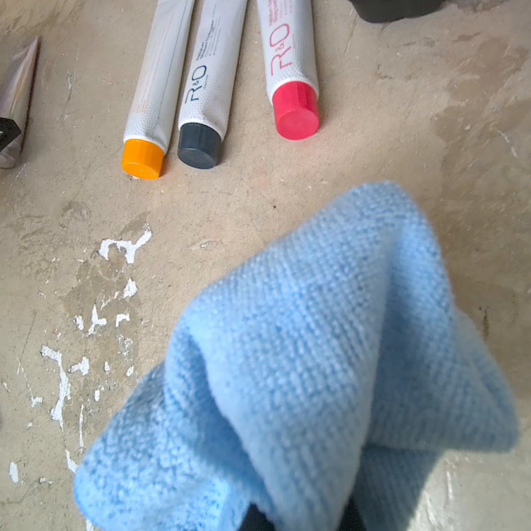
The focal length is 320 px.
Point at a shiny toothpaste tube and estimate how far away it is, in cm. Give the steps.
Position in the image: (282, 77)
Edge pixels: (263, 53), (313, 48)
Size in pixels = √((313 - 263)² + (53 - 48)²) = 50 px
Actual size ≈ 3.2 cm
Depth = focal length × actual size / size in pixels = 320 × 3.2 / 50 = 20.5 cm
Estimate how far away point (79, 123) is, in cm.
32.8
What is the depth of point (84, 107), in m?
0.329
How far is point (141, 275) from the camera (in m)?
0.256
